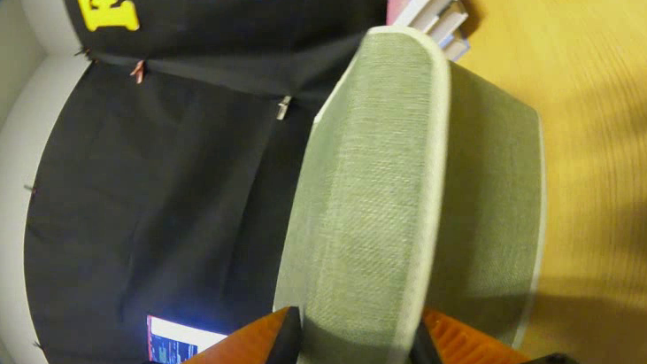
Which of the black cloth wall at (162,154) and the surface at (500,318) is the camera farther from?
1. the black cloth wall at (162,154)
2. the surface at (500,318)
1
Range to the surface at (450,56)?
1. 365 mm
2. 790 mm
1
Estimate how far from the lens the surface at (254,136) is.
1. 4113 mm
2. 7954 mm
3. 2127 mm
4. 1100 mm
4
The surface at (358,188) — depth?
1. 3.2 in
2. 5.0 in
2
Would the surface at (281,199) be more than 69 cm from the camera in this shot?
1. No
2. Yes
2
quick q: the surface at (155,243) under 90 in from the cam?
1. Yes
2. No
1
